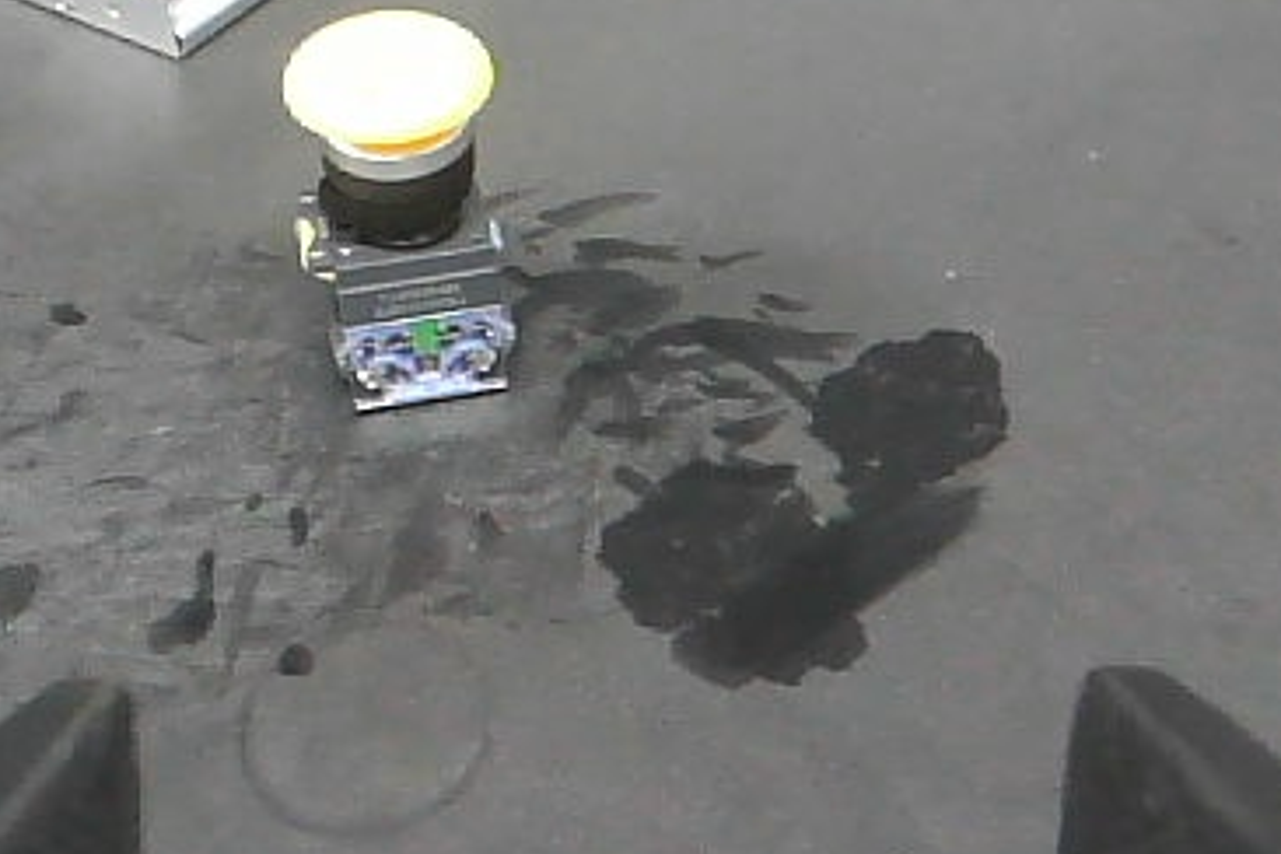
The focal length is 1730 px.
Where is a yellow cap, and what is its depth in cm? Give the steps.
Pixel: (390, 82)
Endpoints: (285, 84), (491, 84)
Span in pixels = 491 − 285 = 206 px
Physical span ≈ 3.8 cm
Distance = focal length × physical span ÷ span in pixels = 1730 × 3.8 ÷ 206 = 31.9 cm
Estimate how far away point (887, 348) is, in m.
0.374
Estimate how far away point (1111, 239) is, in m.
0.400
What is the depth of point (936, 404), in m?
0.361
